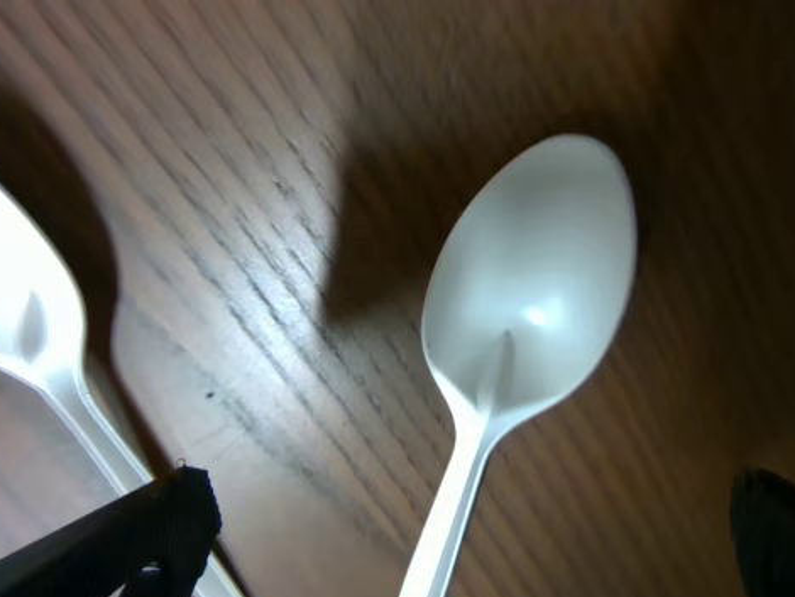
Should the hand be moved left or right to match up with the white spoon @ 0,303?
Should be left.

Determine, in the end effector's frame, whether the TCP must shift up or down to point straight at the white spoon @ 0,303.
In gripper coordinates, the vertical direction toward the white spoon @ 0,303 is up.

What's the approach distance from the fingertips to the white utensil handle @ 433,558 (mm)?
It's 33 mm.

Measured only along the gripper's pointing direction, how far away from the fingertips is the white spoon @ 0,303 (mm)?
Around 36 mm forward.

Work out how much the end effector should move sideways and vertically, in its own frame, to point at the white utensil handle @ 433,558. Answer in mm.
It's 8 mm left and 56 mm down in the gripper's frame.

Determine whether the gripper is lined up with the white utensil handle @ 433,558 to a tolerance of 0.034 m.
no

